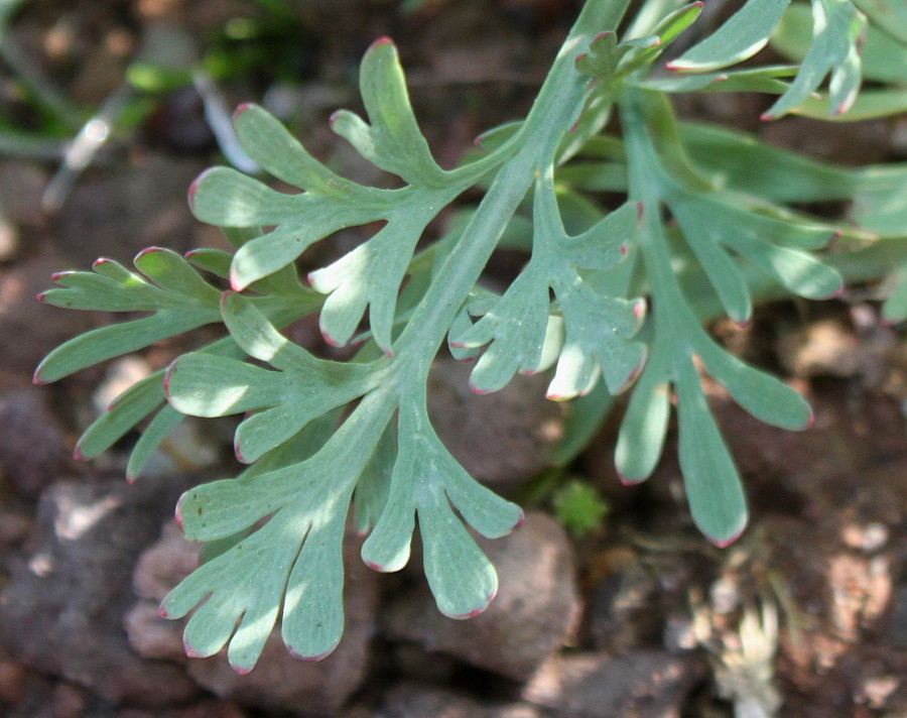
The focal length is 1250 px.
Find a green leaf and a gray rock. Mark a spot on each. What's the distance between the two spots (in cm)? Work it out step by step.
Green leaf: pixel (274, 551), depth ≈ 10.7 cm
Gray rock: pixel (513, 610), depth ≈ 12.2 cm
Gap in the image plane ≈ 2.3 cm
Depth gap = 12.2 − 10.7 = 1.5 cm
Straight-line distance = √(gap in the image plane² + depth gap²) = √(2.3² + 1.5²) = 2.7 cm
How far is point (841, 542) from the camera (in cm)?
13.2
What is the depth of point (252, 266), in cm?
10.3
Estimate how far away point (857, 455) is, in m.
0.14
